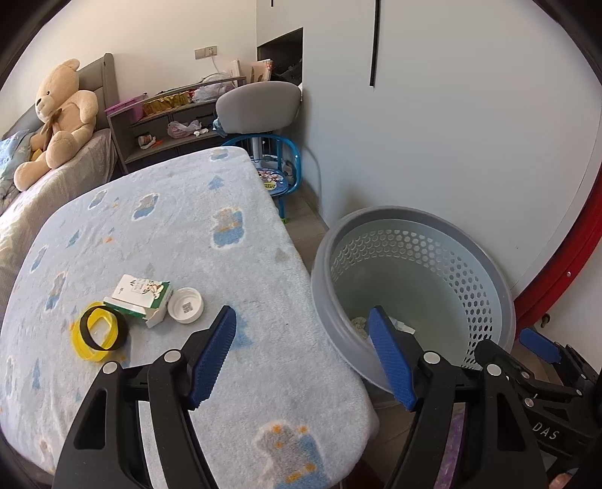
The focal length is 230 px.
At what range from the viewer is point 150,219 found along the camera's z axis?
332 millimetres

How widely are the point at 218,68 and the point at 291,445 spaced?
2000 millimetres

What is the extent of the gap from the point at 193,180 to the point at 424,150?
0.478m

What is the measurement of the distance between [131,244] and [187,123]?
121.0 centimetres

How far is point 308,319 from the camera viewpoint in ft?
0.724

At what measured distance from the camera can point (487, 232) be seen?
0.304 metres

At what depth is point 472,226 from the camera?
33.3cm

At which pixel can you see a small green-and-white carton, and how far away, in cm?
(139, 295), 20.1 cm

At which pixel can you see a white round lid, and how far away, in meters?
(187,305), 0.226 meters

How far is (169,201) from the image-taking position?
1.205ft

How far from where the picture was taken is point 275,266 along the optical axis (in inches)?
10.48

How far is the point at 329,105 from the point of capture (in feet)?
2.199

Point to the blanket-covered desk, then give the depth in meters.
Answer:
[181,226], 0.317 meters

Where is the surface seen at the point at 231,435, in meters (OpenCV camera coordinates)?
(-0.058, 0.146, 0.141)

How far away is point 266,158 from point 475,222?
1.031 m

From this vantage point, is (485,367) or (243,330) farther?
(243,330)

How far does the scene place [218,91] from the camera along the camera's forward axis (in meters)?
1.183

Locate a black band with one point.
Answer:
[99, 333]

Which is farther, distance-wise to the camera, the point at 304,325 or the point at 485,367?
the point at 304,325

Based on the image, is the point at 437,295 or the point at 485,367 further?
the point at 437,295

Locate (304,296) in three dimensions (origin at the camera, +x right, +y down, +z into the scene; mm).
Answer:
(2, 41, 239)
